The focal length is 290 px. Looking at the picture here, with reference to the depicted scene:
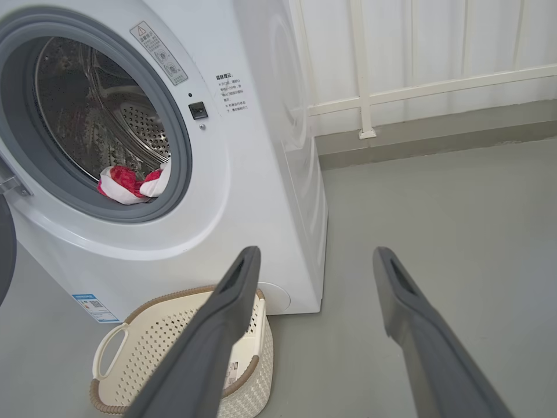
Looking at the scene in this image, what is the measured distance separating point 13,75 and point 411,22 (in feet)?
4.01

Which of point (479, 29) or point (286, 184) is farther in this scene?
point (479, 29)

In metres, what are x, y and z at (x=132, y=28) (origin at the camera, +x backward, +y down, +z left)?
(-0.388, -0.226, 0.183)

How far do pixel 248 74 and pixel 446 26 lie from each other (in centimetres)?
110.7

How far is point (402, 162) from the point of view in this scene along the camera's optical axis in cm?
115.7

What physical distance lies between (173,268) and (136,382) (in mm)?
226

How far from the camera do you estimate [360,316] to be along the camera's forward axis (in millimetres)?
598

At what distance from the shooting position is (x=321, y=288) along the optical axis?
647mm

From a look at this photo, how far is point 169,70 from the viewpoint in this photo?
0.41 metres

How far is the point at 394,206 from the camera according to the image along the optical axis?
913mm

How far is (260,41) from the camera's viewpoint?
1.356 feet

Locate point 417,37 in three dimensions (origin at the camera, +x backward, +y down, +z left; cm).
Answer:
(-111.0, -67.2, -54.2)

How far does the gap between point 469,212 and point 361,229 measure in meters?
0.32

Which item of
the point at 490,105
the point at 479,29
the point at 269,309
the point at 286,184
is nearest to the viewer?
the point at 286,184

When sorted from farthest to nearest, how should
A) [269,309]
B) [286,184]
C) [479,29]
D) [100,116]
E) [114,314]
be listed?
[479,29], [100,116], [114,314], [269,309], [286,184]

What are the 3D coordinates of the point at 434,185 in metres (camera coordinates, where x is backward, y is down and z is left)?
(-0.957, -0.083, -0.543)

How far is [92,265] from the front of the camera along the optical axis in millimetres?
631

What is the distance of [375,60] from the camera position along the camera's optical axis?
1.19 meters

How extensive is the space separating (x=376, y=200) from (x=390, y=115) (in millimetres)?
599

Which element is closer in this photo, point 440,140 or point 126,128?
point 126,128

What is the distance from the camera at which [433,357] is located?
0.204 feet

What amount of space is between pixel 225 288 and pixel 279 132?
1.338 feet

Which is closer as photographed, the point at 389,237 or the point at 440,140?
the point at 389,237
